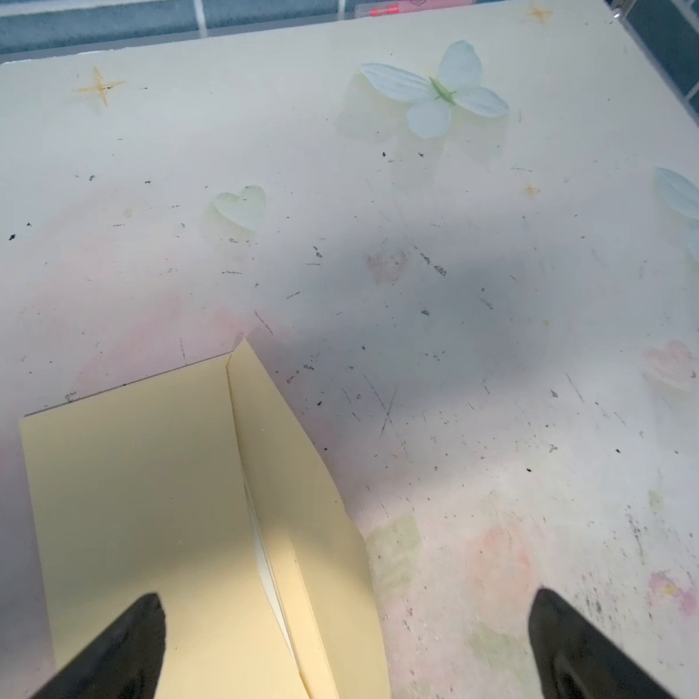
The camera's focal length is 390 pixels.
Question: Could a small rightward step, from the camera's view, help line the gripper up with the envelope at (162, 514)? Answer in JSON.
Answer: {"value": "no"}

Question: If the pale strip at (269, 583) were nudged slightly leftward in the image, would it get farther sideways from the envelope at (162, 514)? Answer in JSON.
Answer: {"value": "no"}

